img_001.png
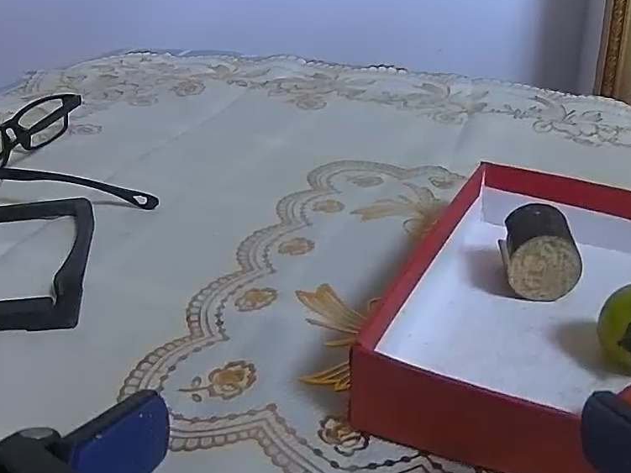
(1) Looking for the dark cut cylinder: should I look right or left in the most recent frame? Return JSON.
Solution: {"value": "right"}
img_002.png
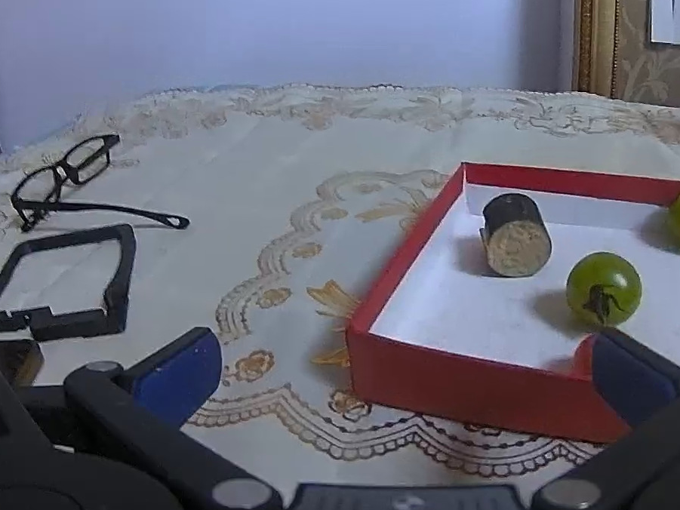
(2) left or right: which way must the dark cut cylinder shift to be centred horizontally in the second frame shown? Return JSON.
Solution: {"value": "left"}
